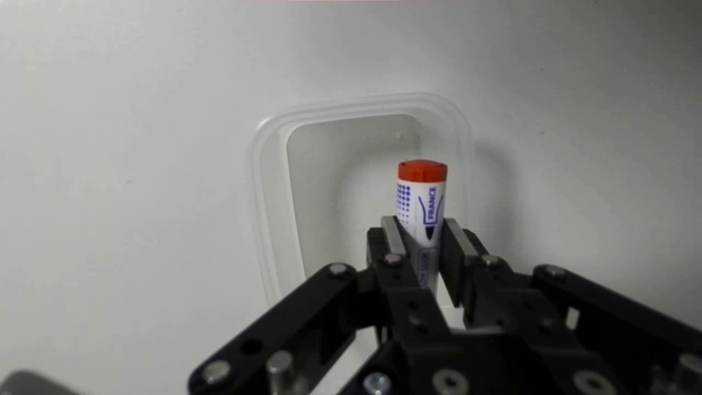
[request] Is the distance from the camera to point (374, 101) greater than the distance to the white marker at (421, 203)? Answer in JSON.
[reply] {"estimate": true}
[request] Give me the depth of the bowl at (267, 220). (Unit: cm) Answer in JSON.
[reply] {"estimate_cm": 25}
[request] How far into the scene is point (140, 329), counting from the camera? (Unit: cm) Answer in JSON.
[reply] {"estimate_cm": 28}
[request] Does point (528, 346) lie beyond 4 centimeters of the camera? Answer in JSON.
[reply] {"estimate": true}
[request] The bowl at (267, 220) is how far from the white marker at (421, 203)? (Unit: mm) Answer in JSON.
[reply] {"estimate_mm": 126}
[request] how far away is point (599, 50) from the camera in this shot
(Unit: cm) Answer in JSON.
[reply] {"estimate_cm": 23}
